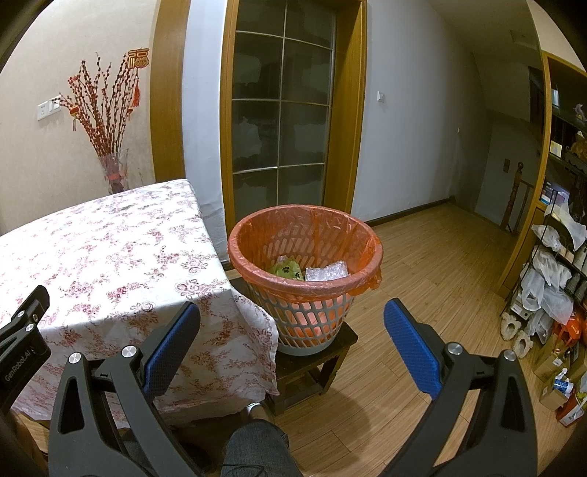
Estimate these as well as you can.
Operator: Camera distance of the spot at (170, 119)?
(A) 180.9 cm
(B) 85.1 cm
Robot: B
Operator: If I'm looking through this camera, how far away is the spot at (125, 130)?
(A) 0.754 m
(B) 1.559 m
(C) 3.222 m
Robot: A
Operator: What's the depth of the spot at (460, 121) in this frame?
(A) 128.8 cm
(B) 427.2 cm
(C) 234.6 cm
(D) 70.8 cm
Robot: C
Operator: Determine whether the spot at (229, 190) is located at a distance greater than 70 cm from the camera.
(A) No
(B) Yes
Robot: B
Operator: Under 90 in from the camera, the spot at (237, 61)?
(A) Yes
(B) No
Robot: A
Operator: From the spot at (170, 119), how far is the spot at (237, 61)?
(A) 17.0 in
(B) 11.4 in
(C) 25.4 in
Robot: C
